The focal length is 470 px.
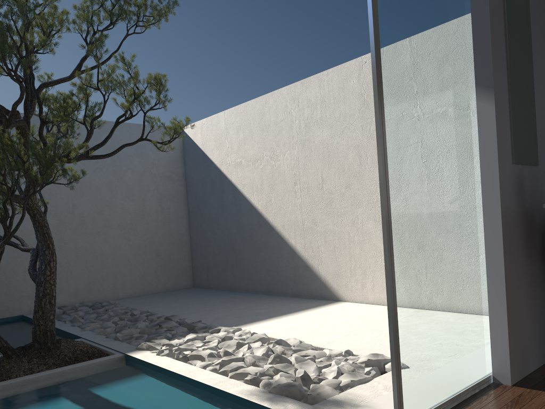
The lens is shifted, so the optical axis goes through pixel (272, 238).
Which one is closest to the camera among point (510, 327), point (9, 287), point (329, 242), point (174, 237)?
point (510, 327)

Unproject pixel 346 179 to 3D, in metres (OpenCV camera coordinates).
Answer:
(0.86, -0.69, 5.47)

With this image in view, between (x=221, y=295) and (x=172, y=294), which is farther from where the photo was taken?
(x=172, y=294)

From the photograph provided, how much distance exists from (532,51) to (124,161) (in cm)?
598

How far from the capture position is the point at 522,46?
2.76 meters

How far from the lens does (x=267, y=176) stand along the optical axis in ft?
21.3

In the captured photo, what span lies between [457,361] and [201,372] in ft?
5.47

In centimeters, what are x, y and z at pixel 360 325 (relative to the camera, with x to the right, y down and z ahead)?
(80, 79, 430)

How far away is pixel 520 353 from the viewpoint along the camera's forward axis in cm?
265

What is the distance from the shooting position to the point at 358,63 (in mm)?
5220

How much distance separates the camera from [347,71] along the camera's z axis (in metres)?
5.34

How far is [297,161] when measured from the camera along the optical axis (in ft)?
19.8

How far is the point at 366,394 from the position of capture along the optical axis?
102 inches

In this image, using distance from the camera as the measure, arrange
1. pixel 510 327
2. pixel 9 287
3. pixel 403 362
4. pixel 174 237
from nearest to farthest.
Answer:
pixel 403 362, pixel 510 327, pixel 9 287, pixel 174 237

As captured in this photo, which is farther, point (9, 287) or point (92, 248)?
point (92, 248)

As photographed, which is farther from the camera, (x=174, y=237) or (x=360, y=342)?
(x=174, y=237)

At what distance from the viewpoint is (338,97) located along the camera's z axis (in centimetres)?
547

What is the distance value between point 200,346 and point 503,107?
2.75 m

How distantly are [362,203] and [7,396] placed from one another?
12.5 ft

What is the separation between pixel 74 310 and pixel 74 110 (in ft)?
11.8

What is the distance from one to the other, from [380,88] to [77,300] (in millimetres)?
6077

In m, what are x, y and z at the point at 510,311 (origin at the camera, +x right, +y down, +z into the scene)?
(1.30, 0.40, 2.58)

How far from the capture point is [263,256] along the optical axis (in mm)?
6689
